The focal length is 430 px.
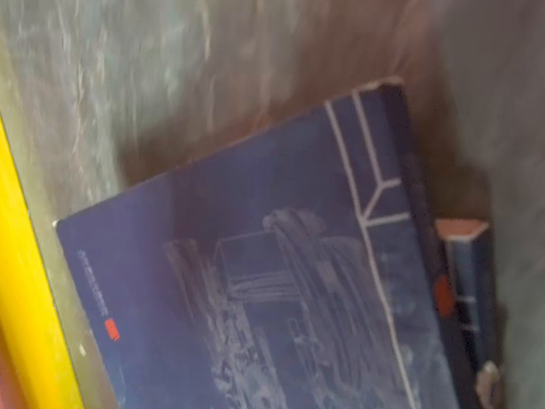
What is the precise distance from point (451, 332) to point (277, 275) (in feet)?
0.124

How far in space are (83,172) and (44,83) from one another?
0.138 feet

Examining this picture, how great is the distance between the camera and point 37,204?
267 millimetres

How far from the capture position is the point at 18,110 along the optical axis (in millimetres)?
245

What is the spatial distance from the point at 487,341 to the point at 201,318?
0.071 meters

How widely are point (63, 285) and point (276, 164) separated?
0.237 m

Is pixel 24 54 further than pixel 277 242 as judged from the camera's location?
Yes

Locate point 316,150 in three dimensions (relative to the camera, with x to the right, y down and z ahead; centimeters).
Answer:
(0.8, -0.9, 8.0)

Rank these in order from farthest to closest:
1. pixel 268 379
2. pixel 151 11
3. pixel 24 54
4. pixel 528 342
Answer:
pixel 24 54 → pixel 151 11 → pixel 268 379 → pixel 528 342

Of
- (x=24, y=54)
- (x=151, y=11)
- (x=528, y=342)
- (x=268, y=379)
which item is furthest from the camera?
(x=24, y=54)

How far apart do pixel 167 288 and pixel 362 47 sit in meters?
0.078

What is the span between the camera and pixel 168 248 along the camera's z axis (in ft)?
0.388

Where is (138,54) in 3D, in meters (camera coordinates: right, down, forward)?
(-0.043, -0.045, 0.150)

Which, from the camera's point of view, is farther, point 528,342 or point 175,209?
point 175,209

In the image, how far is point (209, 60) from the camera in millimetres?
125

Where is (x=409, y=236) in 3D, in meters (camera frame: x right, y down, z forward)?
(0.023, 0.005, 0.072)

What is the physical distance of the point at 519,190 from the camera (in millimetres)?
74

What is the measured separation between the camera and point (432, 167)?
0.085m

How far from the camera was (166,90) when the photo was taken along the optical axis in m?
0.143

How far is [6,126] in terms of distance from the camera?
0.878 ft

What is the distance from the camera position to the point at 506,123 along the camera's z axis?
0.074 m

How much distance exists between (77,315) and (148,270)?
7.01 inches
